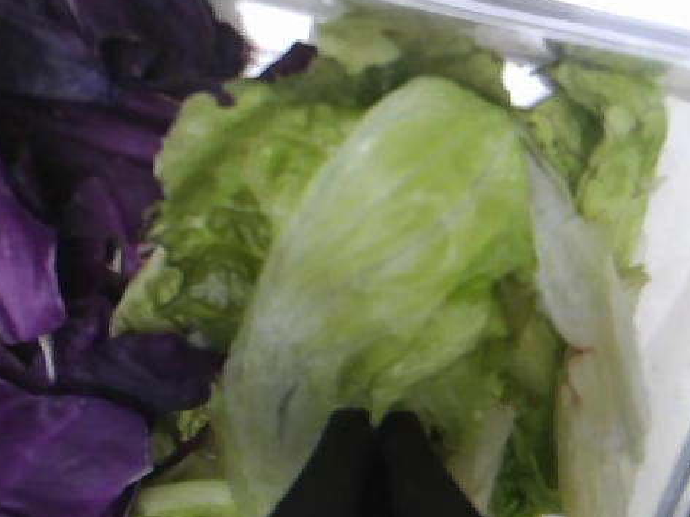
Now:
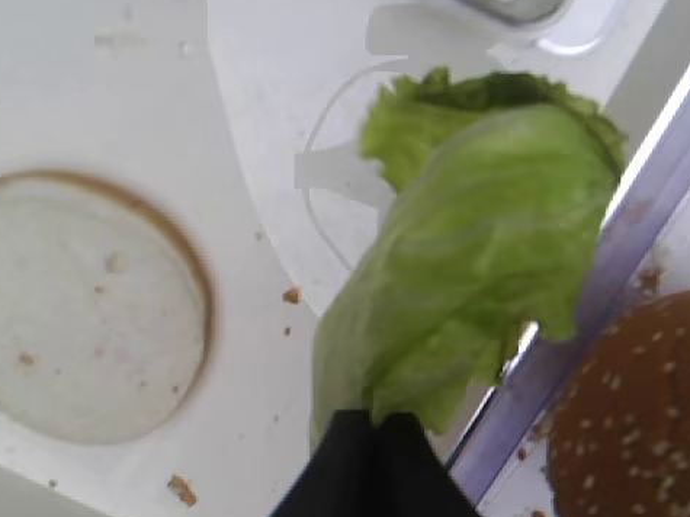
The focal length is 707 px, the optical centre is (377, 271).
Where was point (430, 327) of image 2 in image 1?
moved
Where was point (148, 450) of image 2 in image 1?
out of view
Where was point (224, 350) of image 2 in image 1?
out of view
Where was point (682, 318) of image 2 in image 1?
out of view
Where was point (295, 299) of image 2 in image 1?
out of view
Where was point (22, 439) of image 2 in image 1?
out of view
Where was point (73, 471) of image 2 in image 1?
out of view
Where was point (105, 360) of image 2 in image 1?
out of view
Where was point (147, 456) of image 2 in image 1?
out of view
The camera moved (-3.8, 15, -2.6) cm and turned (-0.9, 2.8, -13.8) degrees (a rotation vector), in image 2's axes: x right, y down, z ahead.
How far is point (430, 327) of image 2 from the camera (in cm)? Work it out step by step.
In image 1: it moved, so can't triangulate
Estimated depth ~ 11.2 cm
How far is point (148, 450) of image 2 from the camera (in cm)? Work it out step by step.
In image 1: out of view, so can't triangulate
Estimated depth ~ 25.6 cm
